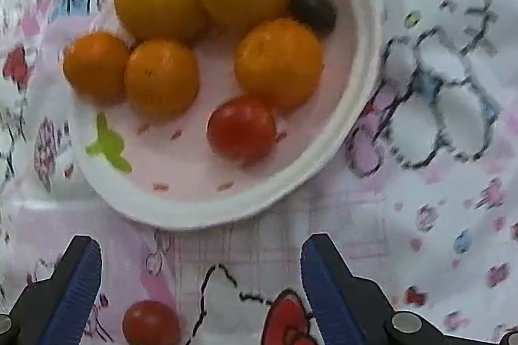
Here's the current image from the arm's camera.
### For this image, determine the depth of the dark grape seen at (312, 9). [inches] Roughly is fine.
8

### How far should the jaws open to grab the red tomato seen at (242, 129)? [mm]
34

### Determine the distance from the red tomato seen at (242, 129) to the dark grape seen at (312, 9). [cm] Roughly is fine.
7

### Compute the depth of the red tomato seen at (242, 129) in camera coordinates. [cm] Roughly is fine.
19

